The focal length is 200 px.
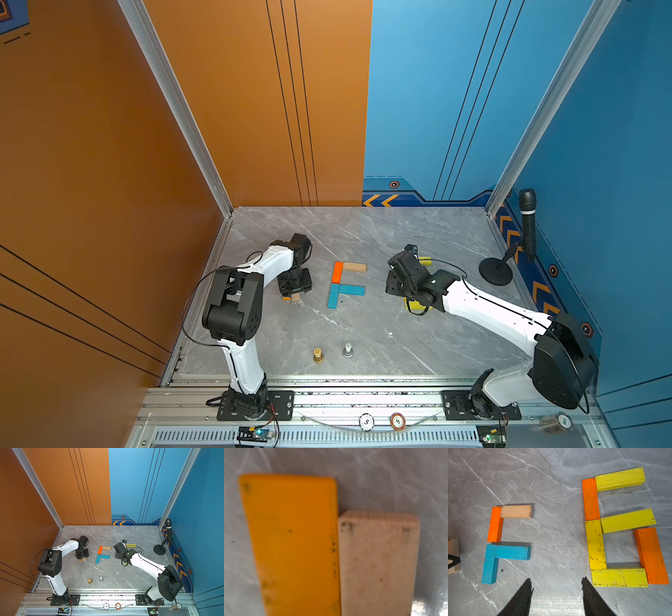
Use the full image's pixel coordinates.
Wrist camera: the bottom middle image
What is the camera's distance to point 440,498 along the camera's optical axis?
7.2 cm

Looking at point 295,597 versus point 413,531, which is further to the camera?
point 295,597

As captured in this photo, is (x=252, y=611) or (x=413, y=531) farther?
(x=252, y=611)

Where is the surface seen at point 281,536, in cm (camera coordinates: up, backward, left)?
(-0.2, -7.9, 1.8)

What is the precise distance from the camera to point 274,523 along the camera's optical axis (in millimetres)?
78

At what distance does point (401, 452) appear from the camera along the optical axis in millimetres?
73

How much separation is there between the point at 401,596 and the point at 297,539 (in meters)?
0.043

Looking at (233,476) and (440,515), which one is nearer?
(440,515)

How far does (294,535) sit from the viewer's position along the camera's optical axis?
78mm

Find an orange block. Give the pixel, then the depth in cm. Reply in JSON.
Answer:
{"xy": [295, 573], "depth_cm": 8.2}

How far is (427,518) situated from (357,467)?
0.033 meters

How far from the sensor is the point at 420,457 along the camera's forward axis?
0.071 metres

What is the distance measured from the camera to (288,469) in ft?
0.286

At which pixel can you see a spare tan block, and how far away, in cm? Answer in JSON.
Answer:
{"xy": [377, 597], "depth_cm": 7.5}

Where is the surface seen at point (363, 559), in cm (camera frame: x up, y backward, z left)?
(-0.9, -7.2, -1.0)

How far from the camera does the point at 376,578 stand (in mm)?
73

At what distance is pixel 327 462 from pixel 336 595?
48 mm

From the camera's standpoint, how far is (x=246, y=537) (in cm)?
10.2
